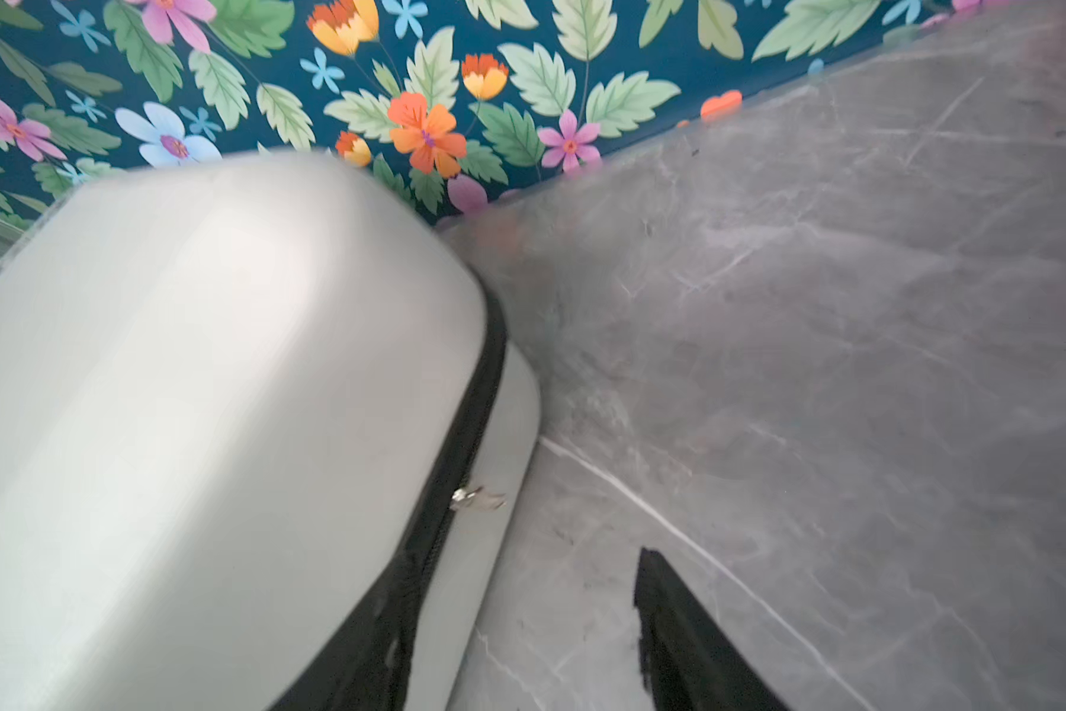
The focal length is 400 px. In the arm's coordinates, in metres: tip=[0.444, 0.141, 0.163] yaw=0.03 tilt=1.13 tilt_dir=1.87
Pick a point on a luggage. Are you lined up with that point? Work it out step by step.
Luggage: at (231, 381)
Spot straight below the gripper: (659, 602)
Offset right in the picture ≈ -0.066 m
Offset up in the picture ≈ 0.043 m
Picture right, in the arm's axes = (cos(yaw), sin(yaw)) = (cos(0.03), sin(0.03)) = (1.000, 0.030)
Picture up, in the arm's axes = (-sin(yaw), cos(yaw)) = (-0.030, 1.000)
Move = offset right × picture right + offset up × picture up = -0.066 × (1.000, 0.030) + 0.043 × (-0.030, 1.000) = (-0.067, 0.041) m
Target = tip + move = (0.444, 0.141) + (-0.067, 0.041) = (0.377, 0.182) m
Distance to move = √((-0.067)² + 0.041²) = 0.079 m
Lined up (within 0.02 m)? 0.079 ≥ 0.02, so no
